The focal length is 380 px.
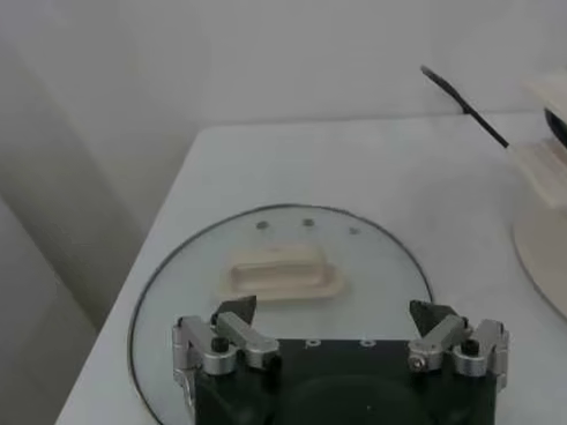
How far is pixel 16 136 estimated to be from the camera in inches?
27.11

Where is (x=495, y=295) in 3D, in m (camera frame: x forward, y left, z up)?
(0.350, -0.206, -0.080)

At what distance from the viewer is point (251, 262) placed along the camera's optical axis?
333 millimetres

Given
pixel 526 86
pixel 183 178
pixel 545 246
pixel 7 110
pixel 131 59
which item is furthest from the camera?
pixel 7 110

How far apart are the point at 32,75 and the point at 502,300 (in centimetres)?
72.3

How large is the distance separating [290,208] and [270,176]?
0.086 meters

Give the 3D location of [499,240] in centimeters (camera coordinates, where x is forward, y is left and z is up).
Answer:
(40.2, -24.0, -3.1)

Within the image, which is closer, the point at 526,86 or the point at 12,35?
the point at 526,86

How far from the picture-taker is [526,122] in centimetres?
59.0

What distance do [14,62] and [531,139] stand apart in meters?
0.802

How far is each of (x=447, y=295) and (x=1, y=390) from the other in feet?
2.104

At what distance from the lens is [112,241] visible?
32.86 inches

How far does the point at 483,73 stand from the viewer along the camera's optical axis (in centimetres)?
58.4

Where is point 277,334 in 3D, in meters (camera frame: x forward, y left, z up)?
(0.337, 0.004, -0.108)

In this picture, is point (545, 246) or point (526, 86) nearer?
point (526, 86)

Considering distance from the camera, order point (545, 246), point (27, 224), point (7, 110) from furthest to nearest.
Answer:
1. point (27, 224)
2. point (7, 110)
3. point (545, 246)

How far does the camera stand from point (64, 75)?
0.619m

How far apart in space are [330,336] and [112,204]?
0.594m

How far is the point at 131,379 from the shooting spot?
1.073 ft

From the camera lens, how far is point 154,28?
1.865 feet

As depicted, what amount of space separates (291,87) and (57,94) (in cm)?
37.8

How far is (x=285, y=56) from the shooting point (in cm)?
58.4

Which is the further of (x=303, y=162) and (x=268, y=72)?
(x=268, y=72)
